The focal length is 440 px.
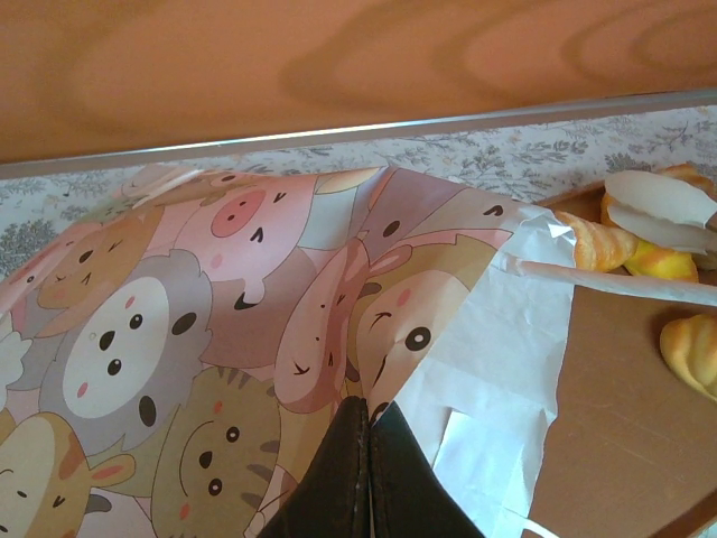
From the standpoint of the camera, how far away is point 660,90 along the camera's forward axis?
612 mm

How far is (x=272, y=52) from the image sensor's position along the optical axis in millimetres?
418

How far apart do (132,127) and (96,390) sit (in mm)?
336

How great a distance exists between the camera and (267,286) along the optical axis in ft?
0.612

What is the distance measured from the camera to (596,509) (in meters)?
0.292

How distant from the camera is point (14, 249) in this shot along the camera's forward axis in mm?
358

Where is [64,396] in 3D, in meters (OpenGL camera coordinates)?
(-0.135, -0.059, -0.197)

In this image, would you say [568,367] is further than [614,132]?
No

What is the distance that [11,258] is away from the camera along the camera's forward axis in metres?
0.353

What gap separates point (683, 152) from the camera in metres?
0.524

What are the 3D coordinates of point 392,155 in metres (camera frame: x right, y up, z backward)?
(0.036, 0.121, -0.468)

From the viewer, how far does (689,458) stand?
12.49 inches

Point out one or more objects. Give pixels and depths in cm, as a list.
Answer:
- paper bag (203, 304): 19.3 cm

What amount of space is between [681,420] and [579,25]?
1.381 ft

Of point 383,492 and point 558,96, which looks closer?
point 383,492

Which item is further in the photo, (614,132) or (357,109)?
(614,132)

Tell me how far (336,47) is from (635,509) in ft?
1.505

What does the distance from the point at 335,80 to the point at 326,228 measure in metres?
0.326
